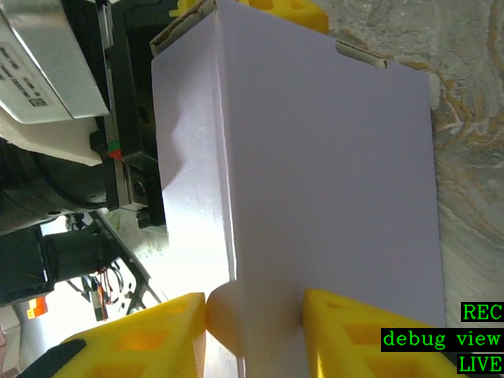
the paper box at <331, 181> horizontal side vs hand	right
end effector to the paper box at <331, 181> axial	0.031 metres
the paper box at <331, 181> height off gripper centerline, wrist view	0.027 metres up
